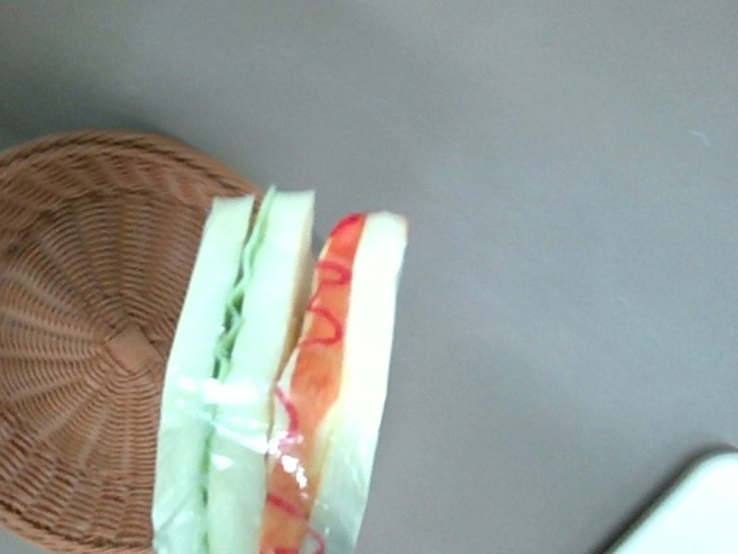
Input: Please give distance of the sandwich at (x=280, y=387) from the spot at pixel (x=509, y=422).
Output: 0.353 m.
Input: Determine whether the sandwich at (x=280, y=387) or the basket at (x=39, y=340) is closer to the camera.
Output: The sandwich.
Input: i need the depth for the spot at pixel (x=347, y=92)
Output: 0.408 m.
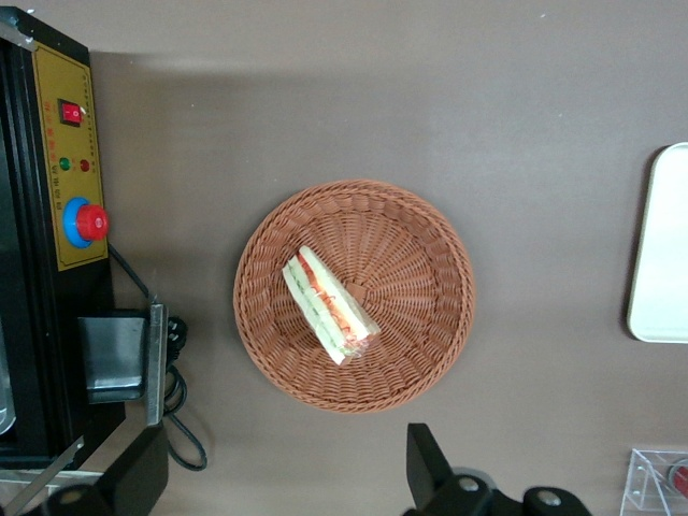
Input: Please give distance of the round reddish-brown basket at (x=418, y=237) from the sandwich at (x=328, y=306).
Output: 0.153 m.
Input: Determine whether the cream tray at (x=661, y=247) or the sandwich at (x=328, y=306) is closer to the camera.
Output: The sandwich.
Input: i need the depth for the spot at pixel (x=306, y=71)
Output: 0.513 m.
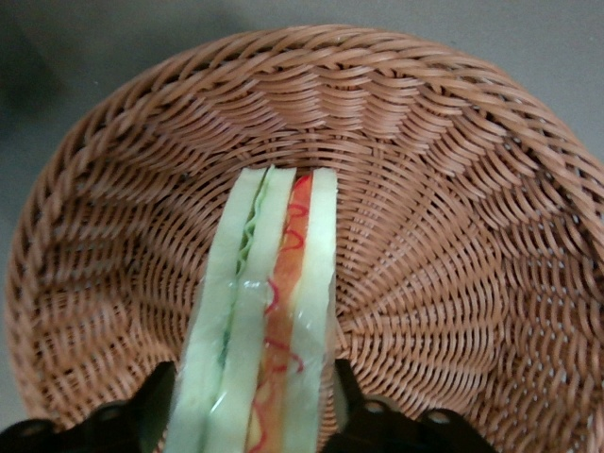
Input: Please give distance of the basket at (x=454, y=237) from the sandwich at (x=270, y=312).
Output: 0.112 m.
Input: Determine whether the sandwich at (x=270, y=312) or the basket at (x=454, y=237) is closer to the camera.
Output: The sandwich.
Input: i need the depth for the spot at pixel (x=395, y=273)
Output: 0.195 m.
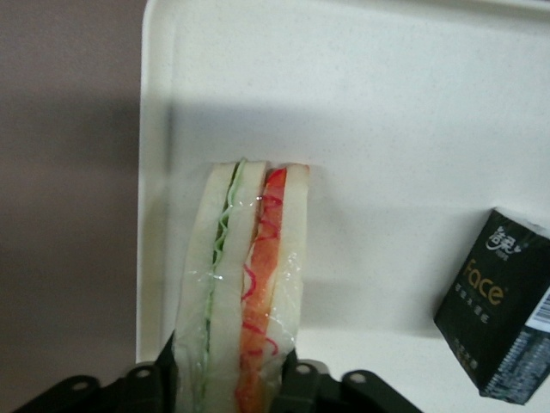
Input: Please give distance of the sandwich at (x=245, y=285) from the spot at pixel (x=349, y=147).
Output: 0.088 m.
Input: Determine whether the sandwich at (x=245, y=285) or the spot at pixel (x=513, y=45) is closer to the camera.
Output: The sandwich at (x=245, y=285).
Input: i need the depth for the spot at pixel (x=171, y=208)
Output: 0.180 m.
